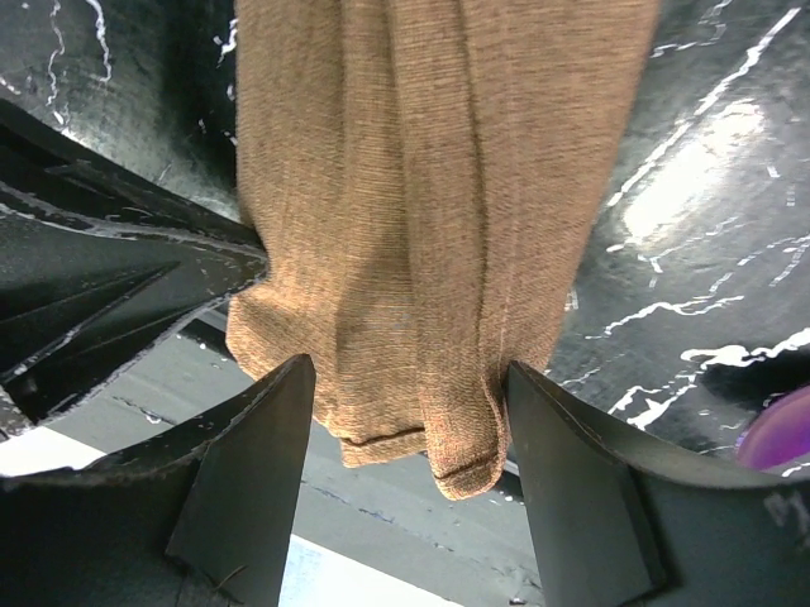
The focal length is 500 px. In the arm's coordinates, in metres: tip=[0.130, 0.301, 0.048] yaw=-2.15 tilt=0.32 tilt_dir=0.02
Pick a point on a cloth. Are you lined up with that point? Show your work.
Cloth: at (428, 142)
Where the gripper would land: (404, 372)
Gap right in the image ≈ 0.006 m
Gap up in the image ≈ 0.070 m
Image right, in the arm's axes = (cos(yaw), sin(yaw)) = (cos(-2.15), sin(-2.15)) = (-0.547, -0.837)
Image up, in the arm's axes = (-sin(yaw), cos(yaw)) = (0.837, -0.547)
Move = gap right · image right + gap up · image up = 0.006 · (-0.547, -0.837) + 0.070 · (0.837, -0.547) = (0.055, -0.043) m
New position = tip + move = (0.130, 0.301) + (0.055, -0.043) = (0.185, 0.258) m
Length of the move = √(0.055² + (-0.043)²) = 0.070 m
Lined up (within 0.02 m)? 0.070 ≥ 0.02, so no
